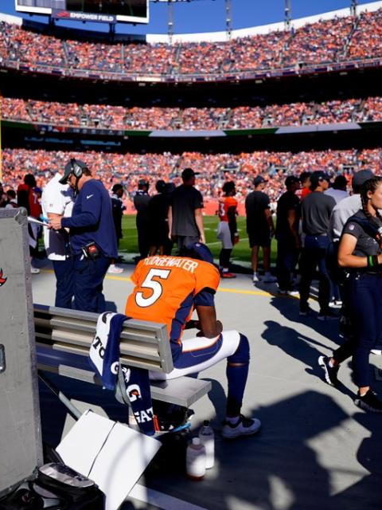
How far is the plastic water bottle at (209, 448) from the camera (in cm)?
310.4
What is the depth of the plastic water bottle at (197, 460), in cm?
301.8
